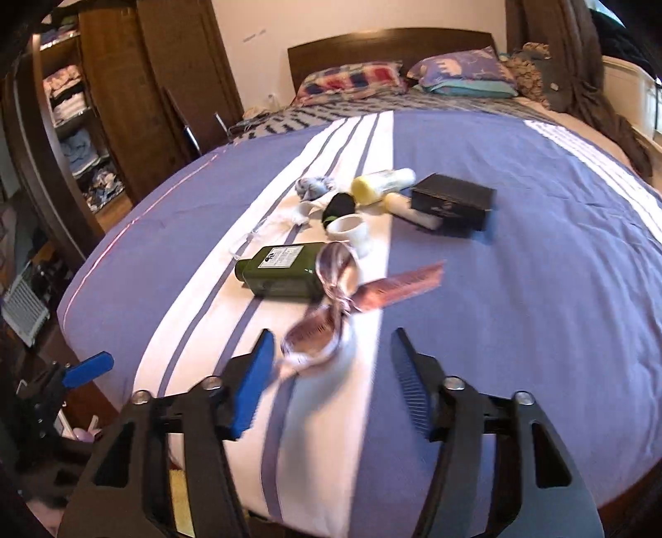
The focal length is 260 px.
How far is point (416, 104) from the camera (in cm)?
81.8
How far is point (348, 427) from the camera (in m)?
0.114
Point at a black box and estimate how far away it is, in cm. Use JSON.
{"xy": [451, 203], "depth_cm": 18.5}
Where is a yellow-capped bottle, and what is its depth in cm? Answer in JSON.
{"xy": [381, 184], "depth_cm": 24.8}
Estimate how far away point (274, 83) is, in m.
1.570
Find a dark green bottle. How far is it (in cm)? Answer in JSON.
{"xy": [281, 269], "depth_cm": 18.1}
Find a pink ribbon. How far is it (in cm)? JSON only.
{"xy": [319, 339], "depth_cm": 13.0}
